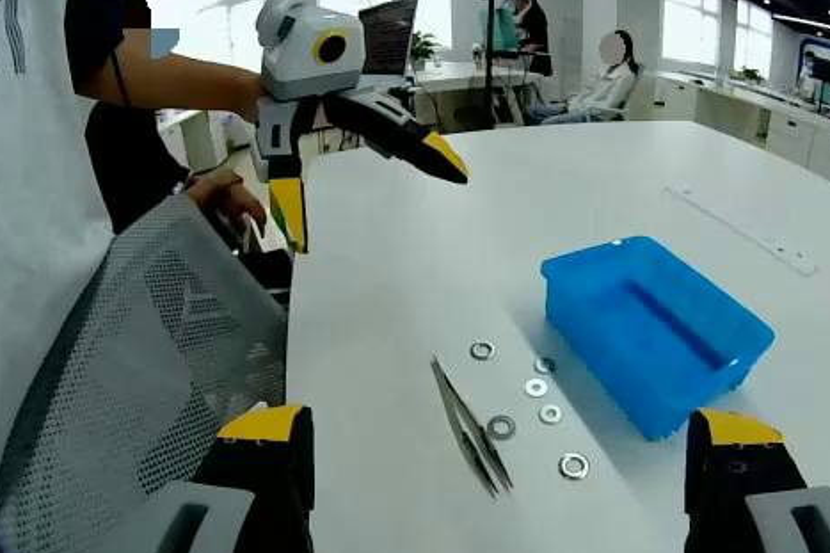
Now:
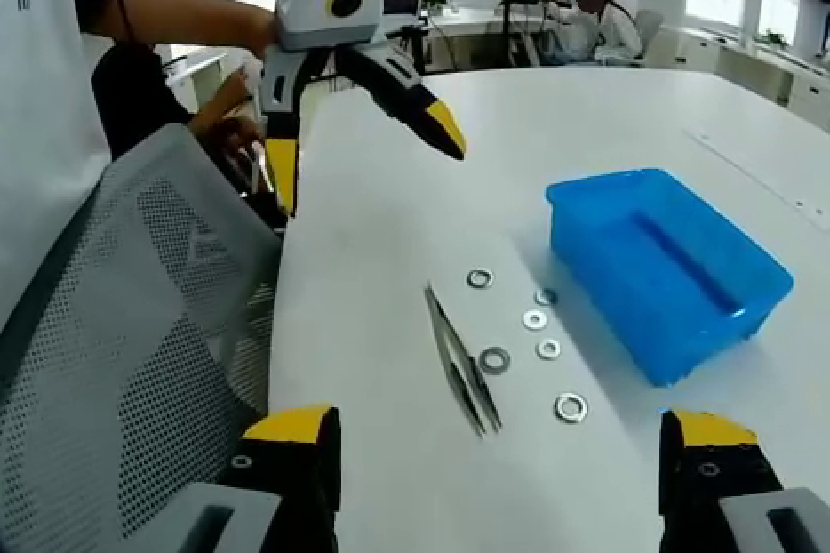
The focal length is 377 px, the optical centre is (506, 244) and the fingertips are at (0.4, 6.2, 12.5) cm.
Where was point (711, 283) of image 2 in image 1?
[699, 342]
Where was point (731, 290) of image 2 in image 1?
[717, 347]
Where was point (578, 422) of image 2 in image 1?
[581, 478]
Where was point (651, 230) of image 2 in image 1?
[640, 295]
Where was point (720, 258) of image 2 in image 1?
[706, 318]
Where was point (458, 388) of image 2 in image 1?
[470, 454]
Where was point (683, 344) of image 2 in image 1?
[674, 400]
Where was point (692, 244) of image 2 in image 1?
[678, 306]
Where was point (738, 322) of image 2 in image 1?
[725, 376]
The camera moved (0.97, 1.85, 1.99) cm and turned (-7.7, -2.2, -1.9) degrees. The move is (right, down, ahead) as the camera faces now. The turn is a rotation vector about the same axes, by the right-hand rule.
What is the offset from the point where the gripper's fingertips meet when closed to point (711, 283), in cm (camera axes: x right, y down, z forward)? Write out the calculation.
In image 1: (699, 342)
Lens distortion: too large to triangulate
Depth by eye: about 26.8 cm
Right of the camera: about 16.4 cm
Down from the camera: about 3.1 cm
Offset = (right, down, depth) - fingertips = (16.4, 3.1, 26.8) - (0.4, 6.2, 12.5) = (16.0, -3.1, 14.3) cm
Between the fingers? no
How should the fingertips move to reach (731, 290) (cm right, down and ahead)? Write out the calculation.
In image 1: (717, 347)
Lens distortion: too large to triangulate
Depth by eye: about 25.2 cm
Right of the camera: about 17.3 cm
Down from the camera: about 3.6 cm
Offset = (right, down, depth) - fingertips = (17.3, 3.6, 25.2) - (0.4, 6.2, 12.5) = (16.9, -2.6, 12.7) cm
Between the fingers? no
